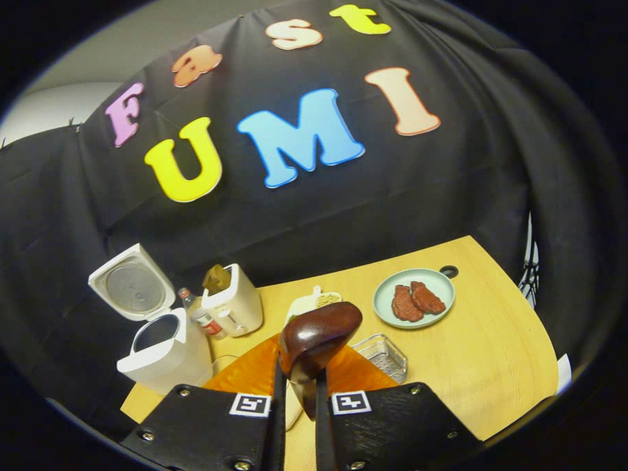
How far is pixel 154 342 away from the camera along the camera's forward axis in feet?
1.540

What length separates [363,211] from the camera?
28.78 inches

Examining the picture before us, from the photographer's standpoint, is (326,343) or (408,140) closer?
(326,343)

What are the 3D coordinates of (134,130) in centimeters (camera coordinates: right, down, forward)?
(-75.2, -52.6, 60.5)

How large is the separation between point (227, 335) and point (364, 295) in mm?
448

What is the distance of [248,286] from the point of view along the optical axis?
2.219 feet

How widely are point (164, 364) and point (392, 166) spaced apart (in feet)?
2.854

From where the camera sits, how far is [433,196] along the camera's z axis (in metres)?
0.677

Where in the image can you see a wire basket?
[383,355]

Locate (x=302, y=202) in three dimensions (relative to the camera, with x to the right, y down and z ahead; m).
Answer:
(-0.037, -0.124, 0.737)

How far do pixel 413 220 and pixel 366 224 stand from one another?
17.4cm

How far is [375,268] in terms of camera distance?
0.683 m

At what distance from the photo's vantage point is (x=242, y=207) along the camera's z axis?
2.477ft

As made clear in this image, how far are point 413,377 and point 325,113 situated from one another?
0.811 metres

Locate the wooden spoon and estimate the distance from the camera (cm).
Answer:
[316,337], 7.4 cm

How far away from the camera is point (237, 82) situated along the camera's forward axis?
558 mm

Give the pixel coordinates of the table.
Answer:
(476, 375)

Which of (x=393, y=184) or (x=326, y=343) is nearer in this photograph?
(x=326, y=343)

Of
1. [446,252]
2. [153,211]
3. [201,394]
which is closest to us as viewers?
[201,394]

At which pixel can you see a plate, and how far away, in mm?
[416,296], 472 mm

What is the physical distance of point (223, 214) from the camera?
2.525 feet
